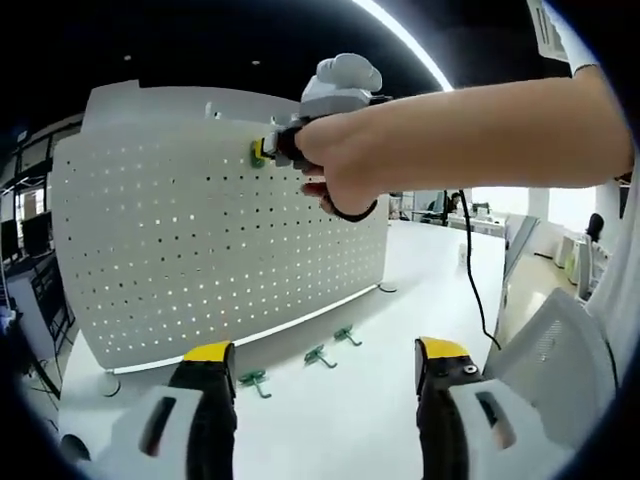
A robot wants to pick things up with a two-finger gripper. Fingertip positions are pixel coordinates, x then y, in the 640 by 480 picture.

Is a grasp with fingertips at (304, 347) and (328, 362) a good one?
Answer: Yes

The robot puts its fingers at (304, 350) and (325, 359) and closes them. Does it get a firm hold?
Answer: Yes

